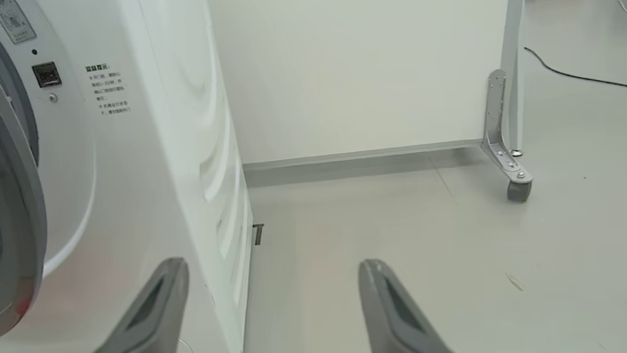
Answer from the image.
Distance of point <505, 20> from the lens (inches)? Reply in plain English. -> Somewhere near 37.7 inches.
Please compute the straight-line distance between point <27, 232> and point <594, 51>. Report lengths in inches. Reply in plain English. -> ~79.0 inches
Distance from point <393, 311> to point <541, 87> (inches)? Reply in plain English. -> I get 64.6 inches.
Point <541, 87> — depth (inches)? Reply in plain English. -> The depth is 61.1 inches.
